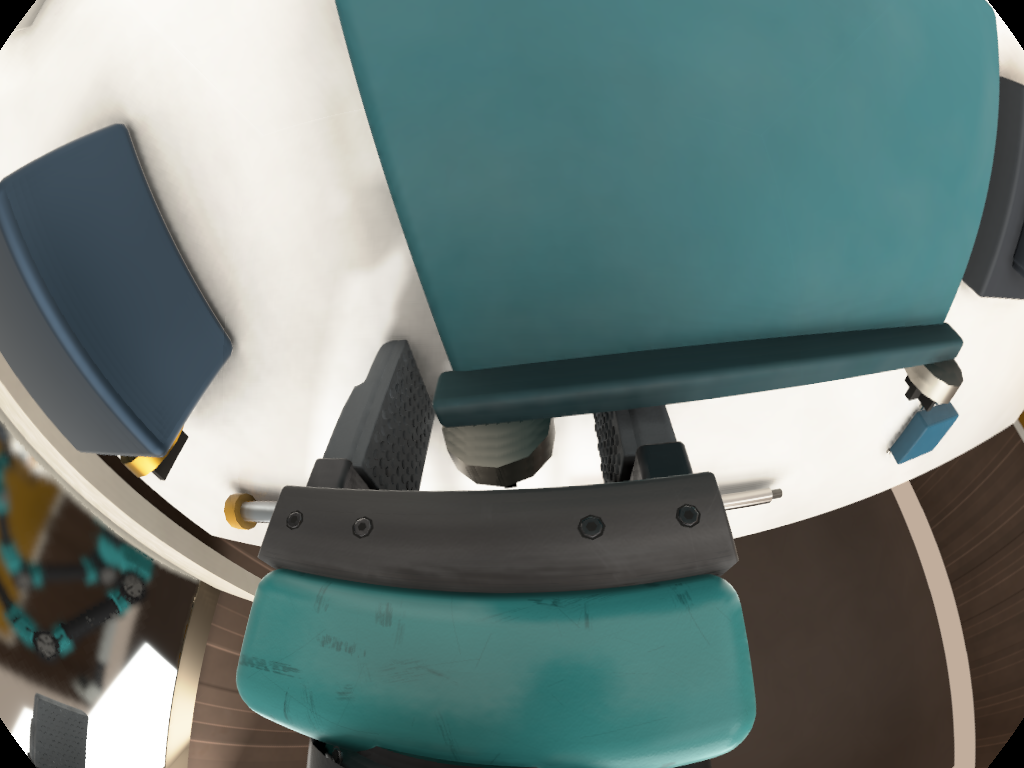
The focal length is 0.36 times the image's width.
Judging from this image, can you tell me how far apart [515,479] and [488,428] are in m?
0.013

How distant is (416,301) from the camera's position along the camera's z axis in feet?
0.366

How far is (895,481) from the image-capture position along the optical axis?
8.58 inches

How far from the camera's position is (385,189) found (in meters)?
0.086

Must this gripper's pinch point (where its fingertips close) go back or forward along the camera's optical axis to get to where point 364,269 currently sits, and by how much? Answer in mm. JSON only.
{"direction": "back", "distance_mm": 28}

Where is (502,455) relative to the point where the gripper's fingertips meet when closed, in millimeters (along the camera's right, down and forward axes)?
(0, 19, -55)

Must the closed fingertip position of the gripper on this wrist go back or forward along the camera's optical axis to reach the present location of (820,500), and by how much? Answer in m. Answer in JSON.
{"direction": "forward", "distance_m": 0.089}

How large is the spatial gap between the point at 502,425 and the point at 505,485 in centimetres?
1.3

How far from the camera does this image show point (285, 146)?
74 millimetres

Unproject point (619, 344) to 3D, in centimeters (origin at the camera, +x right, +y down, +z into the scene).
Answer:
(2.3, -0.9, 7.8)

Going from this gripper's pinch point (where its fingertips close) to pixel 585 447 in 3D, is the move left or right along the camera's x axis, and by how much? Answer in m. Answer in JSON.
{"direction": "right", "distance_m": 0.036}

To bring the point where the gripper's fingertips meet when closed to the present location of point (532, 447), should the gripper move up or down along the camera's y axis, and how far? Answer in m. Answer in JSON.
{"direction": "down", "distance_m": 0.018}

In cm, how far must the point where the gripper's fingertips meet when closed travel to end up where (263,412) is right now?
12.4

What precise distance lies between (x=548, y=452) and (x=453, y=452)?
0.070 ft

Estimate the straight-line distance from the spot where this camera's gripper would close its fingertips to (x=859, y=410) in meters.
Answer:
0.202

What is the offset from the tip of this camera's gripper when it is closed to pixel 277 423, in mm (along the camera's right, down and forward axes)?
(-115, 24, 27)

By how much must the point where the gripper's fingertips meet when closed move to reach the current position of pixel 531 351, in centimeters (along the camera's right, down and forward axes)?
(0.7, -0.3, -5.1)

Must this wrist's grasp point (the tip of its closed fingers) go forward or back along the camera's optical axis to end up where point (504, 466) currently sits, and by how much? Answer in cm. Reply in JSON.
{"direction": "back", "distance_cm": 5.6}

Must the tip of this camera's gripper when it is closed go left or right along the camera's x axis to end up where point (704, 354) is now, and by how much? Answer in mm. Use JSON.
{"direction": "right", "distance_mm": 45}

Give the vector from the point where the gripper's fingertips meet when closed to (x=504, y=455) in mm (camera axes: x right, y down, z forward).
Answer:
(1, 19, -55)
